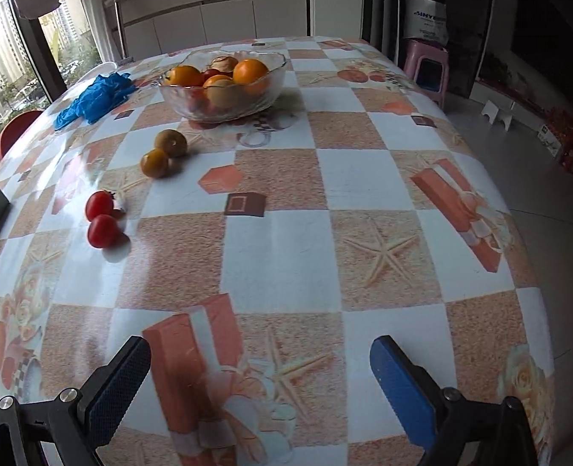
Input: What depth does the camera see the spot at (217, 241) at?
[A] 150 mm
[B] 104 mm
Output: A
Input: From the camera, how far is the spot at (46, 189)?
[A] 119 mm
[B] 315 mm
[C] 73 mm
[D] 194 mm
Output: D
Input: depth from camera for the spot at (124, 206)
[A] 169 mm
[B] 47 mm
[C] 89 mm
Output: A
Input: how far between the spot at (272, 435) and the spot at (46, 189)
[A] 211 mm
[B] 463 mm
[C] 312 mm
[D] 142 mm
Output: C
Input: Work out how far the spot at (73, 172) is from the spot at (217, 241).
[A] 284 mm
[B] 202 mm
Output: B
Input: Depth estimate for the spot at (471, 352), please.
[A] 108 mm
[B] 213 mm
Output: A
